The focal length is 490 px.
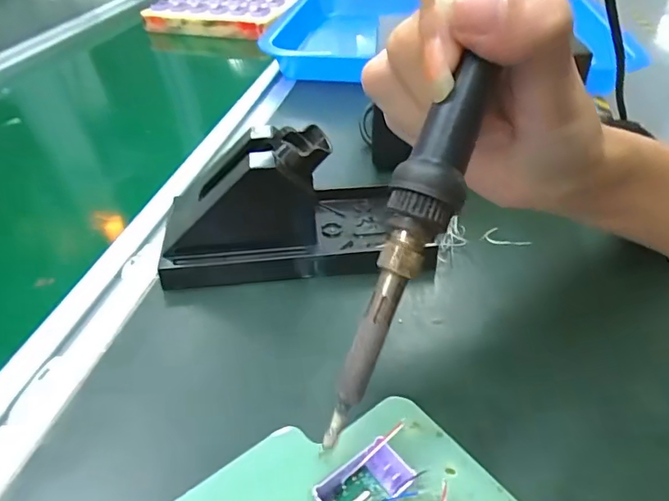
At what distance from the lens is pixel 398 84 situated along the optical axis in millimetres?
172

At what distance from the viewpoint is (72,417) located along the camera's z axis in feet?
0.71

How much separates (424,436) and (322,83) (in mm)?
424

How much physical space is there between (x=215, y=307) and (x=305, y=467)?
124 mm

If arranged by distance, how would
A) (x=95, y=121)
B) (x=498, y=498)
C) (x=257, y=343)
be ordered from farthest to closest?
(x=95, y=121), (x=257, y=343), (x=498, y=498)

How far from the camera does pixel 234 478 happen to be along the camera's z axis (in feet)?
0.54

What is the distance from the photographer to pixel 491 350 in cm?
25.4

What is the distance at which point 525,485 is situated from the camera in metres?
0.19

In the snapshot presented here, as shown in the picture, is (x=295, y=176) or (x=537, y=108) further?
(x=295, y=176)

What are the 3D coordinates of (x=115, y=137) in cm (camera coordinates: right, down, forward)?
(-48.3, -24.8, 107.3)

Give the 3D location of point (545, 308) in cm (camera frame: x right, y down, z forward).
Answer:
(11.8, 3.2, 27.2)

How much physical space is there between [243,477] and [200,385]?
0.08m

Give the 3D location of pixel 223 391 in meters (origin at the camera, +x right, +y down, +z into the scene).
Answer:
(-0.053, 0.068, 0.233)

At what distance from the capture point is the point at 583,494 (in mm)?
187

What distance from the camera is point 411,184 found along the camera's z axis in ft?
0.47

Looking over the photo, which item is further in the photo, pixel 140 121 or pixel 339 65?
pixel 140 121

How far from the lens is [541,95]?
15.7 centimetres

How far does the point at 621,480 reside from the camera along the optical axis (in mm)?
192

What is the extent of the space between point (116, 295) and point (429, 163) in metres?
0.21

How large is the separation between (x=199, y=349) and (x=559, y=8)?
0.688ft

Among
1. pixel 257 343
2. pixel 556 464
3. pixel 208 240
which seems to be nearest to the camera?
pixel 556 464

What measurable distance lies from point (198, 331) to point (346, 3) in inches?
22.65

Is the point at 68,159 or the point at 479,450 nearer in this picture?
the point at 479,450
